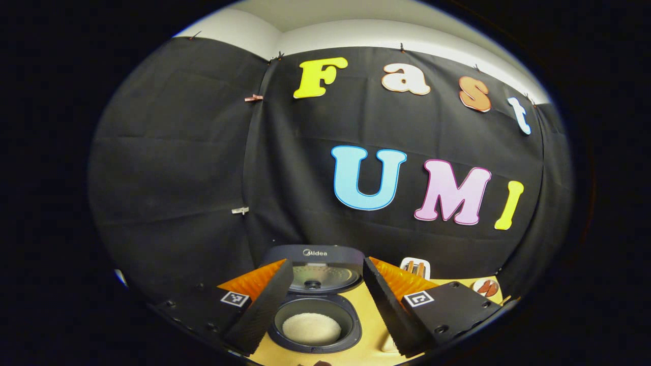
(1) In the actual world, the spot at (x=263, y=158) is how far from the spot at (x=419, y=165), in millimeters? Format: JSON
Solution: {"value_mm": 774}
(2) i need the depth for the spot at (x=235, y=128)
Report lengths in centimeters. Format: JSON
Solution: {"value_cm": 72.1}
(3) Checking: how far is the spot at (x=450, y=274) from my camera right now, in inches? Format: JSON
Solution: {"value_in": 21.6}
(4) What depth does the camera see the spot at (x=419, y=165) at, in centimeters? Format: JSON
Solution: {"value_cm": 59.7}
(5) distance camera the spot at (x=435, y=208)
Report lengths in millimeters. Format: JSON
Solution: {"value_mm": 588}
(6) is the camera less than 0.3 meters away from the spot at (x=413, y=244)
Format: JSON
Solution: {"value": false}
